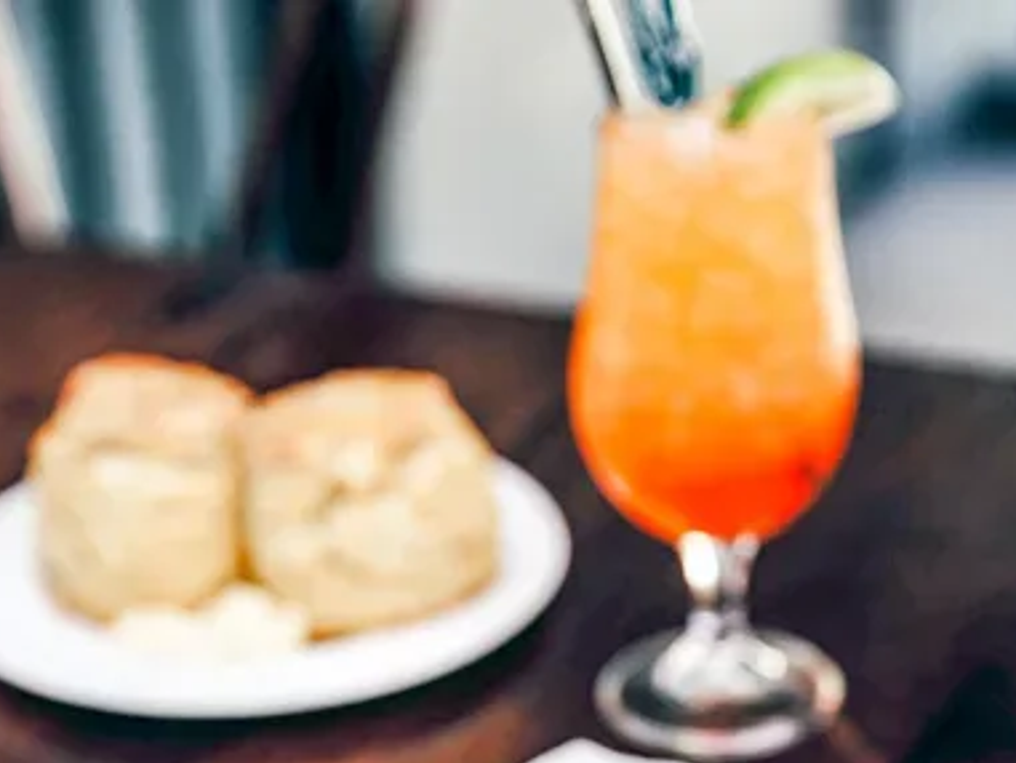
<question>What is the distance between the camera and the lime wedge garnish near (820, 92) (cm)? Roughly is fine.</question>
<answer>approximately 86 cm</answer>
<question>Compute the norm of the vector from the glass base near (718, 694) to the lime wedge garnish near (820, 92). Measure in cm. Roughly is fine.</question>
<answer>approximately 18 cm</answer>
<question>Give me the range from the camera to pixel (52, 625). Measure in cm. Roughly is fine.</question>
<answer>approximately 95 cm</answer>
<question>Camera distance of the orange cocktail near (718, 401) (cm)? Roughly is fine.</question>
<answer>approximately 89 cm</answer>
